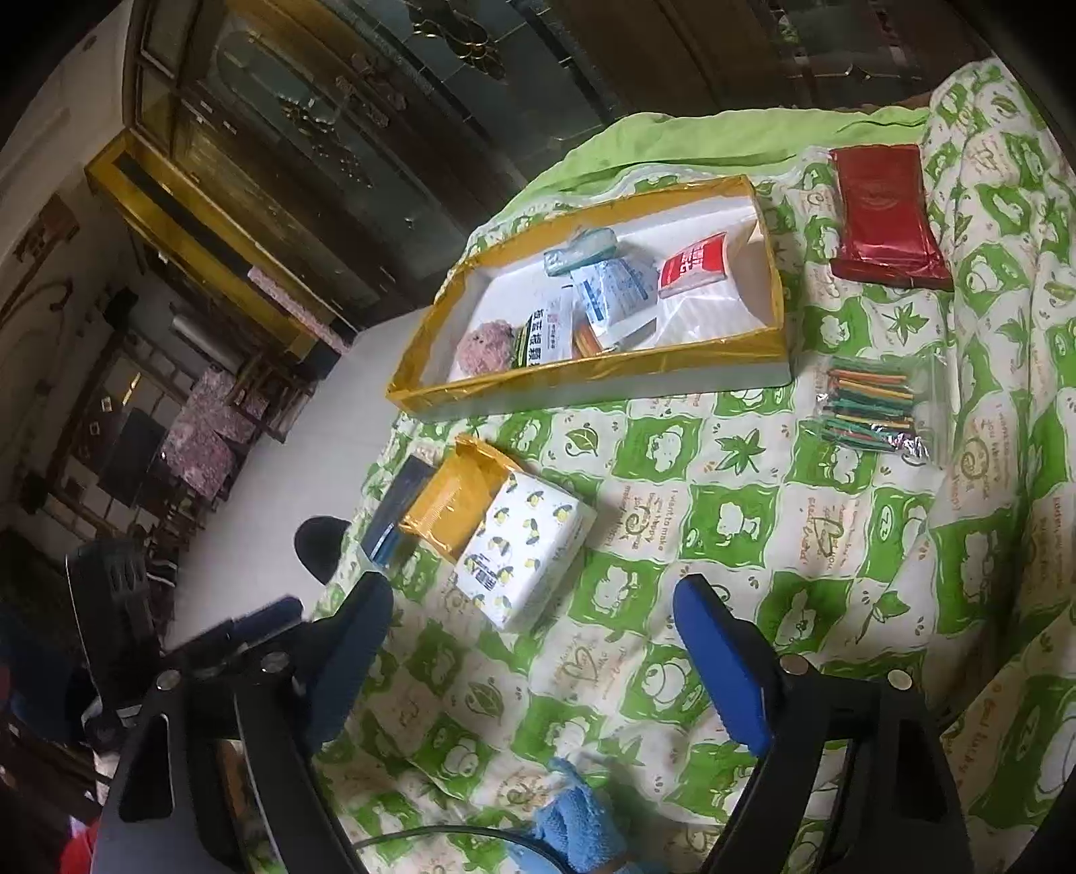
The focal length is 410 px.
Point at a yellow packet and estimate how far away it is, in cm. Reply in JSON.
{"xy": [457, 496], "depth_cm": 24.4}
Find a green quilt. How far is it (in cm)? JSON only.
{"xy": [868, 563], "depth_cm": 11.9}
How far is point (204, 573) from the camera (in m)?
2.408
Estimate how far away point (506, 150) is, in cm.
98.7
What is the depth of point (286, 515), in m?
1.785
